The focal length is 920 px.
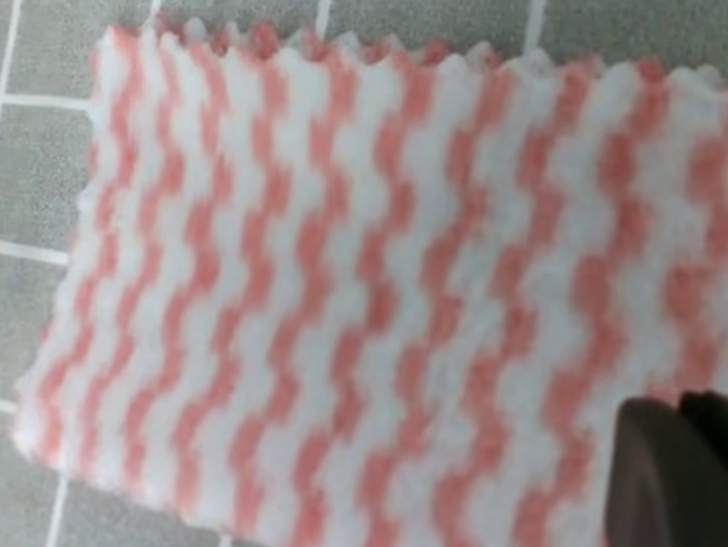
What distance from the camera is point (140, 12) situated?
0.22 meters

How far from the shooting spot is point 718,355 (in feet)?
0.53

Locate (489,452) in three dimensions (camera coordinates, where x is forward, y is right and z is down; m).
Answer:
(0.174, 0.023, 0.033)

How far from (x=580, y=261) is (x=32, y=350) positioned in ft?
0.45

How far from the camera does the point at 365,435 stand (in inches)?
7.22

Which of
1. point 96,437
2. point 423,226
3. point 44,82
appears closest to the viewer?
point 423,226

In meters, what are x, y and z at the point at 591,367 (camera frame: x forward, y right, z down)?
(0.168, 0.041, 0.017)

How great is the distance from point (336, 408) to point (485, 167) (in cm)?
5.7

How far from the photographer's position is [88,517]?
213 millimetres

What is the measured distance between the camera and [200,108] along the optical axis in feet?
0.69

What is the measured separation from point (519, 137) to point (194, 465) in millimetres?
97

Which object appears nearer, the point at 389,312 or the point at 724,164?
the point at 724,164

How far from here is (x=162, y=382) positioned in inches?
8.18

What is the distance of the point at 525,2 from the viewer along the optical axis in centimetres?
18.2

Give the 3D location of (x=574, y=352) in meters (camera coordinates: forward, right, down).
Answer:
(0.170, 0.038, 0.014)

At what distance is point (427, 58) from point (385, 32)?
12mm

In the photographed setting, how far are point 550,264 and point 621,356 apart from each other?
2.1cm

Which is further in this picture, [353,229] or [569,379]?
[353,229]

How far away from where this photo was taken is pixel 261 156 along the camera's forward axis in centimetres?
20.3

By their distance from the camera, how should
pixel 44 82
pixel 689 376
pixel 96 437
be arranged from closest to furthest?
pixel 689 376 → pixel 96 437 → pixel 44 82

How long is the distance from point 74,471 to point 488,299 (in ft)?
0.36

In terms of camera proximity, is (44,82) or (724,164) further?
(44,82)

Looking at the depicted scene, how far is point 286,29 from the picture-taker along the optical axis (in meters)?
0.20
